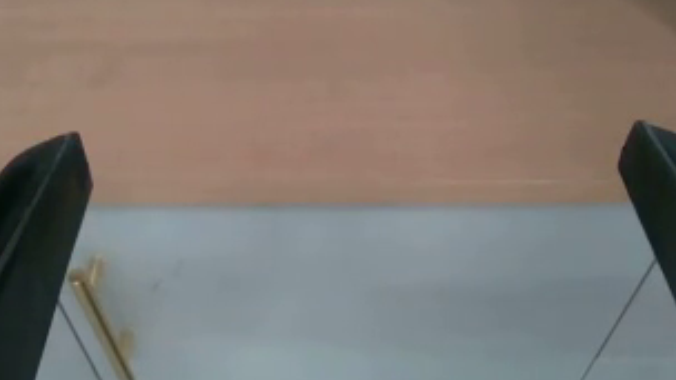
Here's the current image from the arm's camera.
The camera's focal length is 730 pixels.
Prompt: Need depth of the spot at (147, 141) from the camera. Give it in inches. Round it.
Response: 15 inches.

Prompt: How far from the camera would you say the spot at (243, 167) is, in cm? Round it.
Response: 38 centimeters.

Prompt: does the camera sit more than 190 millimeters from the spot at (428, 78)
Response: Yes.

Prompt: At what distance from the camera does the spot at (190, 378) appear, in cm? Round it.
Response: 58 centimeters.

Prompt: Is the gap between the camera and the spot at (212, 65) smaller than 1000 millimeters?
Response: Yes.

